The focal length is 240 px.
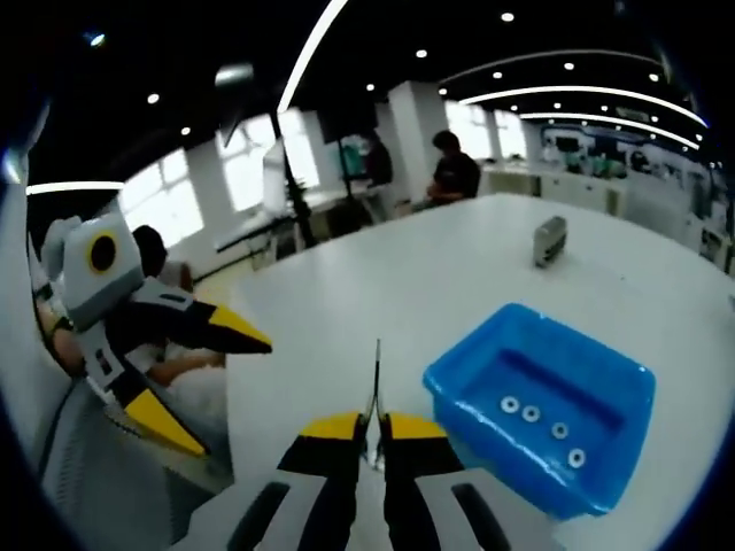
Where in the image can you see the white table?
(346, 311)

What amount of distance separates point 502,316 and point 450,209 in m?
0.694

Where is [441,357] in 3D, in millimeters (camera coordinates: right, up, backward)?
(53, -49, -173)

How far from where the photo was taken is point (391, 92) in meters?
2.982

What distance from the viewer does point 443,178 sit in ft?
5.876

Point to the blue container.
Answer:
(597, 380)

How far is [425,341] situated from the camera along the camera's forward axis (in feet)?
0.876

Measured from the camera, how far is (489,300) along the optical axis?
0.306m

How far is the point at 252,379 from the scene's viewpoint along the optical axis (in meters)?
0.261

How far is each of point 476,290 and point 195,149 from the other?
4.465 metres

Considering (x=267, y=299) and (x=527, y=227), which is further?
(x=527, y=227)

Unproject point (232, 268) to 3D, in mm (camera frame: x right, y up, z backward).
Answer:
(-2215, 393, -3425)

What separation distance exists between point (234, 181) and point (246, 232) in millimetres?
3481

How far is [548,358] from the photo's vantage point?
0.168 m

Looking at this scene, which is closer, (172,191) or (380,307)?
(380,307)

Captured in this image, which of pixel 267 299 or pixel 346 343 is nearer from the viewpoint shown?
pixel 346 343

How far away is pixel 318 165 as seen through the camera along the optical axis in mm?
3709

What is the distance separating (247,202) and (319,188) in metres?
1.261

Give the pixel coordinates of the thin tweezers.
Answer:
(376, 380)

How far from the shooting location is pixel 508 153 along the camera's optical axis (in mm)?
4551
